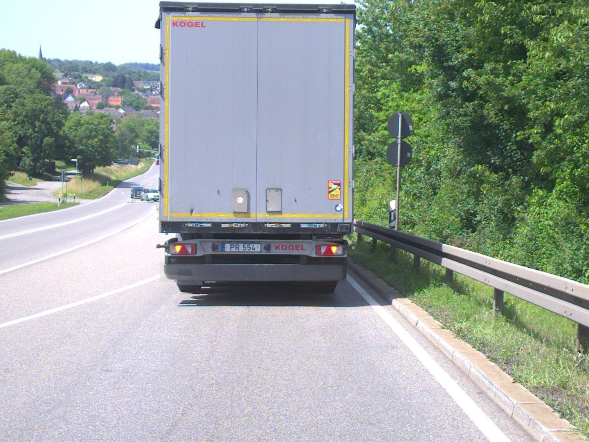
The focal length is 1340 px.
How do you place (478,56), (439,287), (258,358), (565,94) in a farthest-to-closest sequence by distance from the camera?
(478,56) > (565,94) > (439,287) > (258,358)

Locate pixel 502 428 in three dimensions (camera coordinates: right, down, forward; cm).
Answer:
(135, 134, 871)

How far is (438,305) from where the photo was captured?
1673 centimetres

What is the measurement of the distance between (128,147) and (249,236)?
12.9 ft

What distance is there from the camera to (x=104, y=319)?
15.9 metres

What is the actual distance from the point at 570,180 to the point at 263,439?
17033 mm

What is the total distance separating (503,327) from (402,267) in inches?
432

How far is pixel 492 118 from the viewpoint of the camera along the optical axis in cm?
3286

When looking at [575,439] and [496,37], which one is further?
[496,37]

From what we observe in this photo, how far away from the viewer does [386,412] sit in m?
9.36

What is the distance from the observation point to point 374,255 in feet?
95.1

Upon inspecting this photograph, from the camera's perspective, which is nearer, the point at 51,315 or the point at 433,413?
the point at 433,413

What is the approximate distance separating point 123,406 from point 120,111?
8.40m

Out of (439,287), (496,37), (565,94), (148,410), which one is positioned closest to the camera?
(148,410)

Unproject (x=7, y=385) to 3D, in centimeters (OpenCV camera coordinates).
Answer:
(-225, 128, 1052)

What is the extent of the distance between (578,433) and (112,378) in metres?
4.26

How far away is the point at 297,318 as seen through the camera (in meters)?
16.3

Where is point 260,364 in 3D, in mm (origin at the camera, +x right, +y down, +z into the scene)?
(-301, 1264, 11909)

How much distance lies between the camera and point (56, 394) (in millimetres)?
10032

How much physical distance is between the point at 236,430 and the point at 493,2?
18324mm

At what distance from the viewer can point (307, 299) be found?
63.0ft

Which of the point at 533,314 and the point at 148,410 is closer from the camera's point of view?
the point at 148,410

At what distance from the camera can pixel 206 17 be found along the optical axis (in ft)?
56.5
